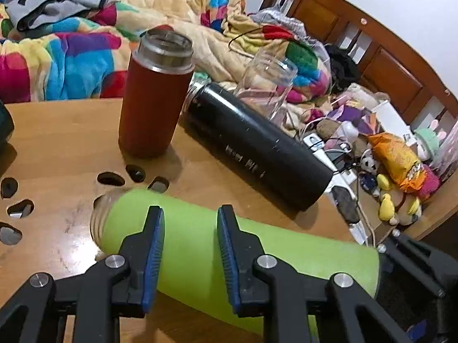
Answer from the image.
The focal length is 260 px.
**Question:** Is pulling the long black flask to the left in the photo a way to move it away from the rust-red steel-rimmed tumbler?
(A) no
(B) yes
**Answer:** (A) no

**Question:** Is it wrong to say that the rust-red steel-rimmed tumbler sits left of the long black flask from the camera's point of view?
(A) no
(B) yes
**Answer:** (A) no

